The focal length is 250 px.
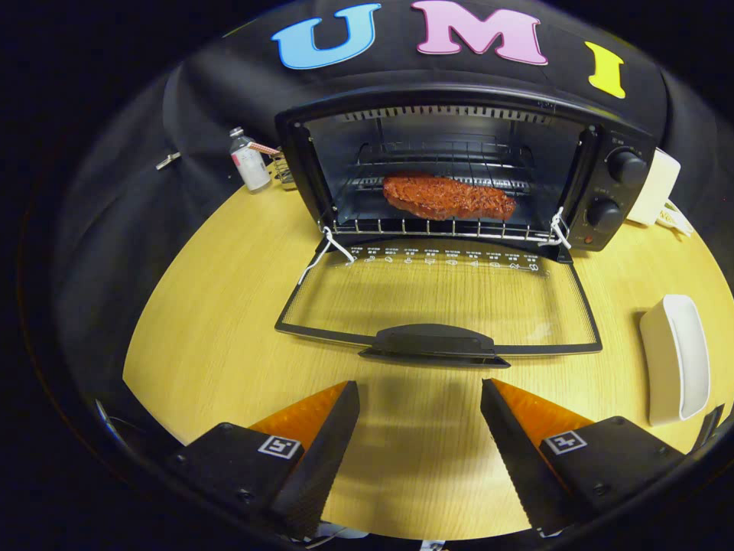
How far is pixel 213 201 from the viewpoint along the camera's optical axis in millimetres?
758

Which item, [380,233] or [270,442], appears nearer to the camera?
[270,442]

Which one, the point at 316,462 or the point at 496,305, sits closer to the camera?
the point at 316,462

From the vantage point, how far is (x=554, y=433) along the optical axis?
0.058m

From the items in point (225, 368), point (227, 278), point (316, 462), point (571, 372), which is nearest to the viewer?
point (316, 462)

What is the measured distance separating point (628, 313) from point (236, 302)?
0.461 metres

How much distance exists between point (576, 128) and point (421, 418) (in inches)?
11.68

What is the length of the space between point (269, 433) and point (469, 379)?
0.153 metres

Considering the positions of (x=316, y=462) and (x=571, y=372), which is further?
(x=571, y=372)

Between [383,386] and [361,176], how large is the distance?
11.33 inches

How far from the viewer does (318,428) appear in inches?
3.59

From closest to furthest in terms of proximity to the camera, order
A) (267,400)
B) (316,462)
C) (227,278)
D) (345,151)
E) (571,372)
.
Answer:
1. (316,462)
2. (571,372)
3. (267,400)
4. (345,151)
5. (227,278)

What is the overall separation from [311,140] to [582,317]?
321 millimetres

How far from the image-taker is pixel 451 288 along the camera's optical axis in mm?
231

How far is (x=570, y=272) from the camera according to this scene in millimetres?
205

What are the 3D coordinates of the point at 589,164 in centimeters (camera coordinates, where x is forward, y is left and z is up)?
(12.1, -17.0, 11.0)

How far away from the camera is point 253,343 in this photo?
243mm

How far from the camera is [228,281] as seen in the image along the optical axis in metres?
0.323

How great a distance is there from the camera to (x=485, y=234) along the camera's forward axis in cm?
22.3

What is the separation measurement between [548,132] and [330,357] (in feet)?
1.124

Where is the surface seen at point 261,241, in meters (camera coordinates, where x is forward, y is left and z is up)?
(0.361, 0.164, 0.060)

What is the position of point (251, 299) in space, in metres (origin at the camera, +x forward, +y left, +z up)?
(0.285, 0.144, -0.032)

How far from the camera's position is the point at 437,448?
0.455ft
